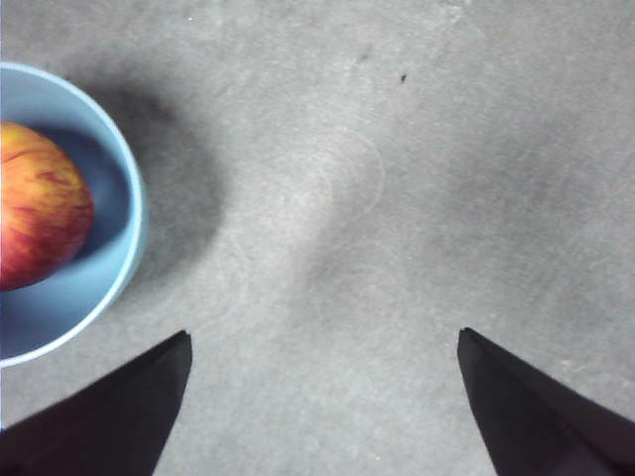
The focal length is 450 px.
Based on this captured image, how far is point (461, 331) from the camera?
121mm

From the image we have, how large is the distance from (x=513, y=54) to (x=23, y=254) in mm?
258

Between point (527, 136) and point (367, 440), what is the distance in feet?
0.609

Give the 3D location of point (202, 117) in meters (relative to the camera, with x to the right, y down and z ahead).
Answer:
(-0.065, -0.063, 0.237)

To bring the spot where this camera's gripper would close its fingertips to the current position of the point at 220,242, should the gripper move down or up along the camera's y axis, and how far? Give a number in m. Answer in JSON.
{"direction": "up", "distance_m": 0.027}

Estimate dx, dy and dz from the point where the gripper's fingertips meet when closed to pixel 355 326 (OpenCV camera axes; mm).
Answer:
(15, 18, 113)

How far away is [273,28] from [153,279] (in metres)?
0.148

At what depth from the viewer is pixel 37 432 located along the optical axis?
2.91 inches

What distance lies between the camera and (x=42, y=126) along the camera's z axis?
0.702ft

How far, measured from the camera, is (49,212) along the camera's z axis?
176 mm

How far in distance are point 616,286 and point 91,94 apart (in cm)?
30.0

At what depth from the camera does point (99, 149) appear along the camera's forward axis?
219 mm

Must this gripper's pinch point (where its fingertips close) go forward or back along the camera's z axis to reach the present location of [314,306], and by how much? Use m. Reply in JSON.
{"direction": "forward", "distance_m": 0.112}

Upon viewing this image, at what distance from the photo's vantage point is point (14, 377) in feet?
0.731

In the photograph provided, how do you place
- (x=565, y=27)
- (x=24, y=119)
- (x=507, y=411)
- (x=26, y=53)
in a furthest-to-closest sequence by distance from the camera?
1. (x=565, y=27)
2. (x=26, y=53)
3. (x=24, y=119)
4. (x=507, y=411)

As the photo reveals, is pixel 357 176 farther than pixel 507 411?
Yes

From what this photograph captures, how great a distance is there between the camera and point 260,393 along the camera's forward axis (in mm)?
231

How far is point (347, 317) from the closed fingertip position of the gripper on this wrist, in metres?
0.114

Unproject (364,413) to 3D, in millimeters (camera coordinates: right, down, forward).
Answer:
(20, 92, 234)

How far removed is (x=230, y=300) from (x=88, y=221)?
76 mm

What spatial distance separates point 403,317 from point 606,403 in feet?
0.396

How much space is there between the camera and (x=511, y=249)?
0.802 feet

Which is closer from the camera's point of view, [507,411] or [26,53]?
[507,411]

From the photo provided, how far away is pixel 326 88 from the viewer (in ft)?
0.796

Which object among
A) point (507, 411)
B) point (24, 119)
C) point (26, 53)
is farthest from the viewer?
point (26, 53)

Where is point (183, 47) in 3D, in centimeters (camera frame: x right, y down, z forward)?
(-7.5, -10.1, 23.8)
